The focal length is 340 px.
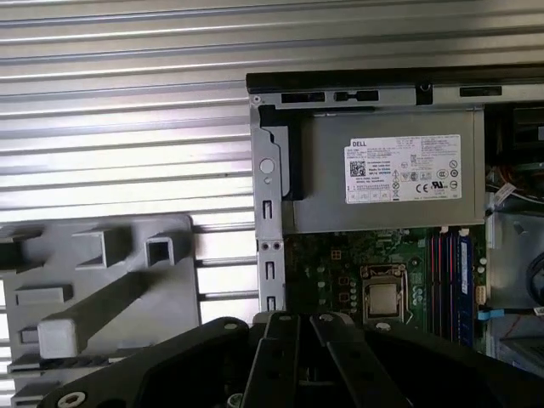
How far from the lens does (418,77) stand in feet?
0.680

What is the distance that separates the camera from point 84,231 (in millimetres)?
352

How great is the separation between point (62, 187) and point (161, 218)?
0.118m

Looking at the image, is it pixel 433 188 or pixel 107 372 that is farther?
pixel 433 188

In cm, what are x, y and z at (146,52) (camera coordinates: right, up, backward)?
(-13.7, 17.0, -36.4)

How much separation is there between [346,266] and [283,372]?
0.982 ft

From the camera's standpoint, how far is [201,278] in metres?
0.382

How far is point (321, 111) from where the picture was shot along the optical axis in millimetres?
215

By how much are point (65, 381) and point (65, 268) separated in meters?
0.132

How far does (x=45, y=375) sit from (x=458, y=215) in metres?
0.455

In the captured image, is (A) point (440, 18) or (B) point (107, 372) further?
(A) point (440, 18)

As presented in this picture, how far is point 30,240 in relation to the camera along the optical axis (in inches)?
14.72

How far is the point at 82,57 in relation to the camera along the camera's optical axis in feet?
1.197

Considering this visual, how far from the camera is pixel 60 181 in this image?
14.79 inches

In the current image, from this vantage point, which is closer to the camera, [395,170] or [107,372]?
[107,372]

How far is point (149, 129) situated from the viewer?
37.0 centimetres

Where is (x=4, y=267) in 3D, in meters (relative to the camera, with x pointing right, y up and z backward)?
(-0.283, -0.063, -0.351)
